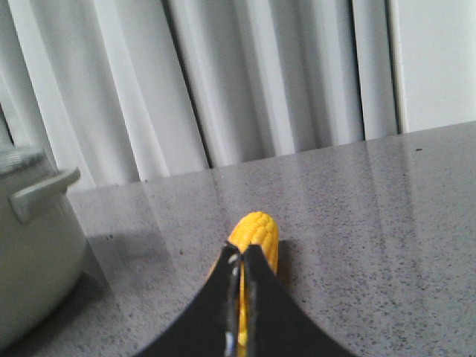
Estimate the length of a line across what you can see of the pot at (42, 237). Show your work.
Real span ≈ 15.6 cm
Edges: (42, 152), (42, 317)
Apparent span = 317 - 152 = 165 px
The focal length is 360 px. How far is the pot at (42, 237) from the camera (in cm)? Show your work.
Distance = focal length * real span / apparent span = 360 * 15.6 / 165 = 34.0 cm
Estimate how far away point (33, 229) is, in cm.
31.2
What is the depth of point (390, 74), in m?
0.641
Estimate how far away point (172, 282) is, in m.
0.350
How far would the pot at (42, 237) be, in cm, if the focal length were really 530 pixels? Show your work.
Distance = focal length * real span / apparent span = 530 * 15.6 / 165 = 50.1 cm
